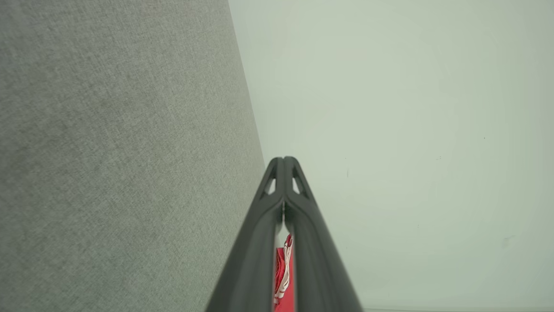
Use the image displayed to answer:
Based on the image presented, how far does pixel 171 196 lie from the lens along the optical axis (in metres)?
0.194

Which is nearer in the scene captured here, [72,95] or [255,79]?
[72,95]

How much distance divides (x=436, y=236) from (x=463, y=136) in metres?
0.346

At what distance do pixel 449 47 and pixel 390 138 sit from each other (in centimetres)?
24.0

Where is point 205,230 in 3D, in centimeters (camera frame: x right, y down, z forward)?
(-7.4, 7.7, 24.4)

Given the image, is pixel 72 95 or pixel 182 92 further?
pixel 182 92

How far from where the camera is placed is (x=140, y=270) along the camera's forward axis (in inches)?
6.53

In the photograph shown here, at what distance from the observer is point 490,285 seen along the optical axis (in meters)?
0.745

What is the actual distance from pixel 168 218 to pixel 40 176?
0.316 ft

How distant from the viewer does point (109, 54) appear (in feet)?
0.450

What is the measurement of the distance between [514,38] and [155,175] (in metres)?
0.664

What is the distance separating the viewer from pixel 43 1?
0.334 feet

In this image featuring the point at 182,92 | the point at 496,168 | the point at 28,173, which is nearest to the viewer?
the point at 28,173

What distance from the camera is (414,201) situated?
700 mm

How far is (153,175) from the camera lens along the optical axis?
0.174 m

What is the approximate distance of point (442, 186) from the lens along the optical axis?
656 millimetres

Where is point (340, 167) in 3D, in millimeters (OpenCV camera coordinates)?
(190, 35, 705)

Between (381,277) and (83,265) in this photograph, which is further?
(381,277)

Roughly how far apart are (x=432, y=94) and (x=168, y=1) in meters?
0.572

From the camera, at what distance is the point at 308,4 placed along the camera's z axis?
48.2 centimetres

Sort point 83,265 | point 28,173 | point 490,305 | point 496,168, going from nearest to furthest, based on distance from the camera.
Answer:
point 28,173 → point 83,265 → point 496,168 → point 490,305

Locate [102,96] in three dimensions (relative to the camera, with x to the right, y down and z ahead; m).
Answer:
(-0.103, -0.035, 0.134)

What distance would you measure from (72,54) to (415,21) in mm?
559
